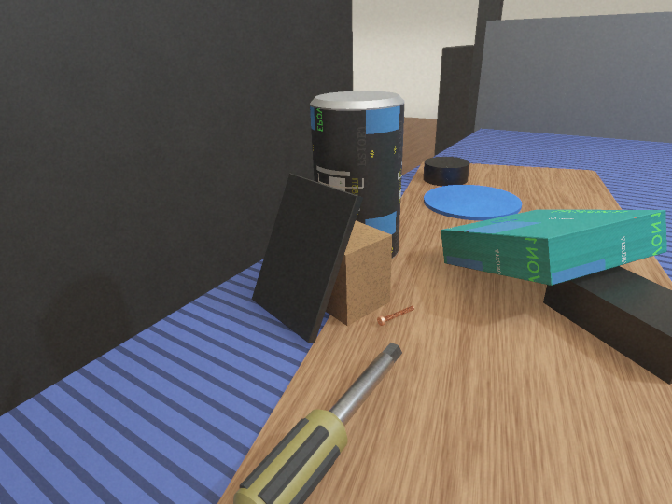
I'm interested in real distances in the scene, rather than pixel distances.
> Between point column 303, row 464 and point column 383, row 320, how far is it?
0.114 m
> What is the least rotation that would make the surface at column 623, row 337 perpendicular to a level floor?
0°
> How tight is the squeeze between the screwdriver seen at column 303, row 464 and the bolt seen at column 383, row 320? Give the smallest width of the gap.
0.032 m
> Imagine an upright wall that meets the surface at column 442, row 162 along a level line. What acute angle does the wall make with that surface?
90°
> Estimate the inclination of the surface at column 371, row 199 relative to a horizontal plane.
90°
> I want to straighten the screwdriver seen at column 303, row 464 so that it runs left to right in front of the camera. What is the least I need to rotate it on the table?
55°
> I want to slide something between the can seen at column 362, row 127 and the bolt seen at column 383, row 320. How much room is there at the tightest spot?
0.057 m
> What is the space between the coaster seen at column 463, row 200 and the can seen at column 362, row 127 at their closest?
0.082 m
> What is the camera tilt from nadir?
63°
